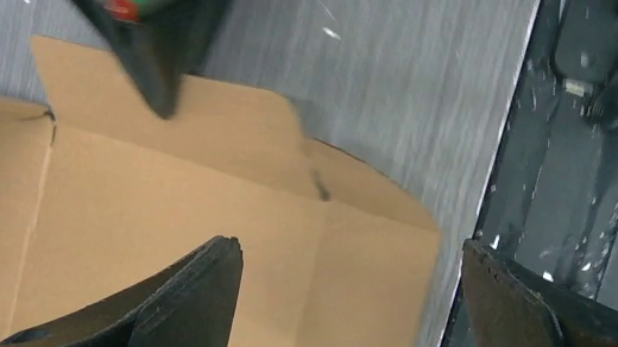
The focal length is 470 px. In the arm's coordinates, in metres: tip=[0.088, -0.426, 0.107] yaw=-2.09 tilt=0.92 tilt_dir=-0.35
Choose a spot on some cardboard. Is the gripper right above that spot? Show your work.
Cardboard: at (100, 195)
Where the gripper would land: (390, 231)
Offset right in the image ≈ -0.171 m
Offset up in the image ≈ 0.019 m
Image right, in the arm's axes = (cos(yaw), sin(yaw)) = (cos(-2.09), sin(-2.09)) = (-0.496, -0.868)
Image up, in the arm's axes = (-sin(yaw), cos(yaw)) = (0.868, -0.496)
Move = offset right * image right + offset up * image up = -0.171 * (-0.496, -0.868) + 0.019 * (0.868, -0.496) = (0.101, 0.139) m
Target = tip + move = (0.088, -0.426) + (0.101, 0.139) = (0.189, -0.287) m
Distance to move = sqrt(0.101^2 + 0.139^2) = 0.172 m
Lined up (within 0.02 m)? 0.172 >= 0.02, so no
